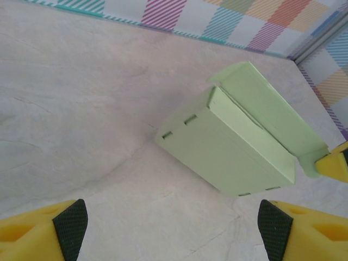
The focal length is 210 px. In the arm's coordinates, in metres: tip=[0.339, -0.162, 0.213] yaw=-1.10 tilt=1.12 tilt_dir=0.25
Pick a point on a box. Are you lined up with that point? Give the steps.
Box: at (234, 151)
Spot straight below the gripper: (100, 254)
Offset right in the image ≈ 0.115 m
Offset up in the image ≈ 0.098 m
Image right, in the arm's axes = (cos(yaw), sin(yaw)) = (cos(-1.10), sin(-1.10)) = (0.454, -0.891)
Image up, in the arm's axes = (-sin(yaw), cos(yaw)) = (0.891, 0.454)
Move = offset right × image right + offset up × image up = 0.115 × (0.454, -0.891) + 0.098 × (0.891, 0.454) = (0.140, -0.058) m
New position = tip + move = (0.339, -0.162) + (0.140, -0.058) = (0.479, -0.220) m
Distance to move = √(0.140² + (-0.058)²) = 0.152 m
Lined up (within 0.02 m)? 0.152 ≥ 0.02, so no
